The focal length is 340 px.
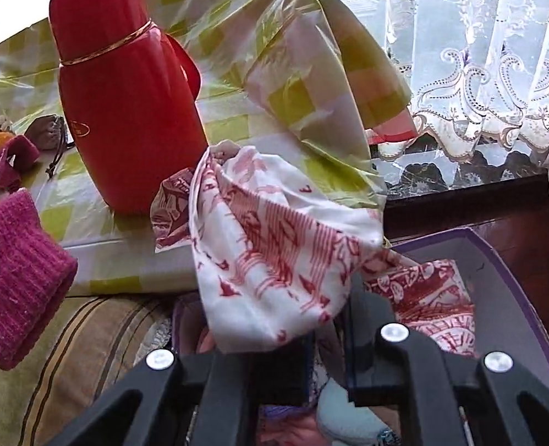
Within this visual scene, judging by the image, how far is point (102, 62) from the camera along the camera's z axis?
0.222m

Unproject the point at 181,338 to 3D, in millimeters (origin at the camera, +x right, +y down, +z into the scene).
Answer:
(-86, 105, 286)

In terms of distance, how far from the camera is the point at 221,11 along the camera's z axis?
0.532m

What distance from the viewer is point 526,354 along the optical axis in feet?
0.774

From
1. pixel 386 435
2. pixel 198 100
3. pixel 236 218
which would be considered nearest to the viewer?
pixel 236 218

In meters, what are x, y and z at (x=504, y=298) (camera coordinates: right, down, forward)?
(0.215, 0.081, 0.265)

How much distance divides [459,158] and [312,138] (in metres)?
0.779

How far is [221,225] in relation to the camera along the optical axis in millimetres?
85

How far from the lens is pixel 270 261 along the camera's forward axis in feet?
0.263

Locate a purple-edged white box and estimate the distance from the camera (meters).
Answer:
(503, 302), 0.269 meters

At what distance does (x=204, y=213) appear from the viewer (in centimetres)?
9.1

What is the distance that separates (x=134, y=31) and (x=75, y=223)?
22.3 cm

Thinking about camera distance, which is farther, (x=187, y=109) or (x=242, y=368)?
(x=187, y=109)

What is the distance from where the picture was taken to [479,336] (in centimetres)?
31.5

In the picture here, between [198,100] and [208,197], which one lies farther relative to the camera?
[198,100]

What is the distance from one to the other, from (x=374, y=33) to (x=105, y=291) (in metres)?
0.760

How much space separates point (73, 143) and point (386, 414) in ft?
1.709

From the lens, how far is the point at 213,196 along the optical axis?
93 mm
